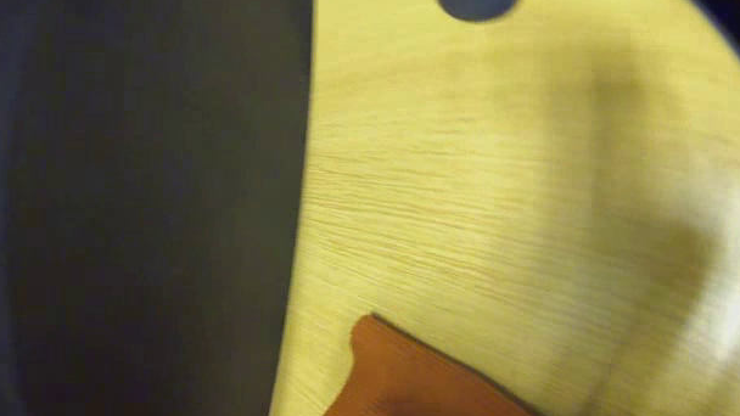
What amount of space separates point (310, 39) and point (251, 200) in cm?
17.3

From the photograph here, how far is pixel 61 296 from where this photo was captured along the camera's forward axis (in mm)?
140

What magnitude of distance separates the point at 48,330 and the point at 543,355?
0.789ft

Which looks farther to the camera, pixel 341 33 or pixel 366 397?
pixel 341 33

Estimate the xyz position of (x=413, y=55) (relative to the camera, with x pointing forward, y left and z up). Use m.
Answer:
(0.238, -0.036, 0.111)

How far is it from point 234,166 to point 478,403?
0.211m

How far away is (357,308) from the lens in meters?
0.249

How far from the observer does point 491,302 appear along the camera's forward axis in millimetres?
186

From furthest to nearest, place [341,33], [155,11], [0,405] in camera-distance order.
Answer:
[341,33] > [155,11] > [0,405]

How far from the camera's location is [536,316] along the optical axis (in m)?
0.167

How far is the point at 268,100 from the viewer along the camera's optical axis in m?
0.268

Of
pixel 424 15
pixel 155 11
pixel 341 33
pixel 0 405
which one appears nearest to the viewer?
pixel 0 405

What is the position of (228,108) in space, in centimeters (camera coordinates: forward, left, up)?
(23.6, 8.5, 7.6)

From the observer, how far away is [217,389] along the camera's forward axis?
0.233 m

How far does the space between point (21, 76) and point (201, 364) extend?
0.754ft

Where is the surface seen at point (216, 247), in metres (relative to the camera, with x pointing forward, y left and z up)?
(0.230, 0.096, -0.027)

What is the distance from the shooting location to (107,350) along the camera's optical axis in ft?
0.525

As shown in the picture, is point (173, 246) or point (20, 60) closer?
point (20, 60)

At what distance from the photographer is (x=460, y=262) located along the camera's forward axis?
203mm

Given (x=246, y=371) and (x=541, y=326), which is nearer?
(x=541, y=326)

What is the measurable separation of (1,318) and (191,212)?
5.05 inches

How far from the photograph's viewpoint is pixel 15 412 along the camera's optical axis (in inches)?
4.17

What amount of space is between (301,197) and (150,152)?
135 millimetres
